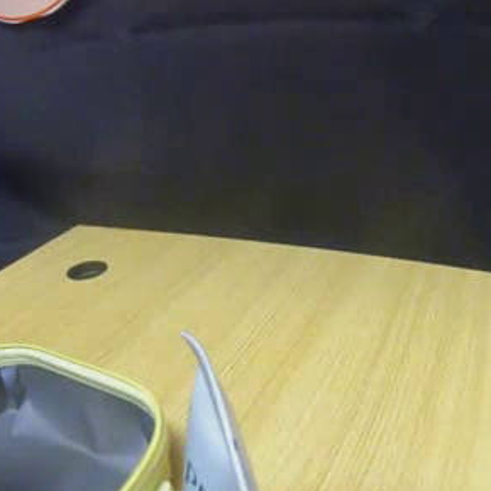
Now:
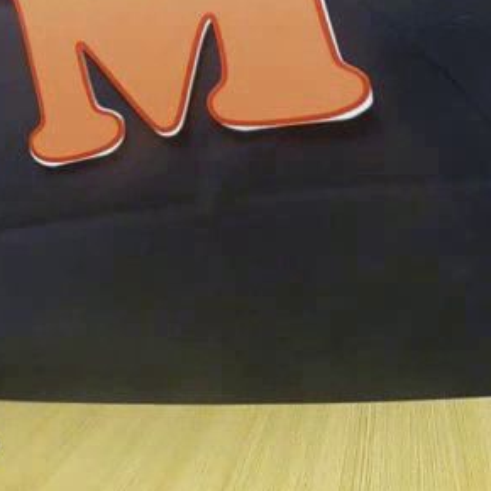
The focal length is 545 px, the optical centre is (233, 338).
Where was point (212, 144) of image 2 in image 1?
out of view
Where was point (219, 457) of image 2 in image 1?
[379, 308]
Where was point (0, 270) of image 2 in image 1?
[157, 74]
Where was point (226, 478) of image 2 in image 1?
[388, 329]
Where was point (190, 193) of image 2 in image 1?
[402, 12]
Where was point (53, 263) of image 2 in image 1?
[224, 70]
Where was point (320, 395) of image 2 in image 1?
out of view
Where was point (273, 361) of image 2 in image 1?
[452, 214]
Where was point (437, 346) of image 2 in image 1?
out of view
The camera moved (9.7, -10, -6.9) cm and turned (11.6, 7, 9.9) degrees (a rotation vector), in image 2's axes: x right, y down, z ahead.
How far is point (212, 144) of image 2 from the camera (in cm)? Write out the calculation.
In image 1: out of view, so can't triangulate
Depth by eye ≈ 50.6 cm
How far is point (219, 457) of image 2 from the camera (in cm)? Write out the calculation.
In image 1: (379, 308)
Lens distortion: too large to triangulate
Depth by eye ≈ 61.2 cm
